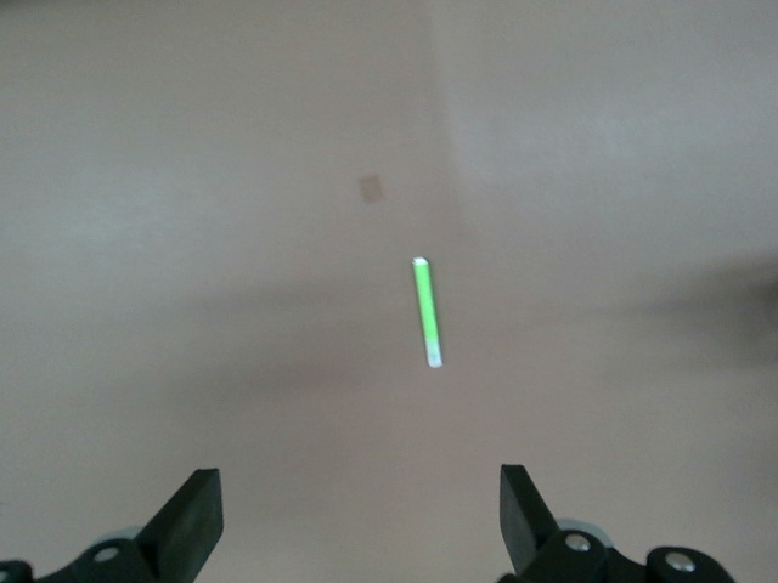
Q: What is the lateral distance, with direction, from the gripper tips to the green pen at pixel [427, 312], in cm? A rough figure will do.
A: right 5 cm
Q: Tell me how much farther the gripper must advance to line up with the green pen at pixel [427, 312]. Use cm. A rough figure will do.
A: 41 cm
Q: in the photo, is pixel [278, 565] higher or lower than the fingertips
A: lower
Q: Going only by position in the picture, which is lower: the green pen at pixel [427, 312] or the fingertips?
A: the fingertips
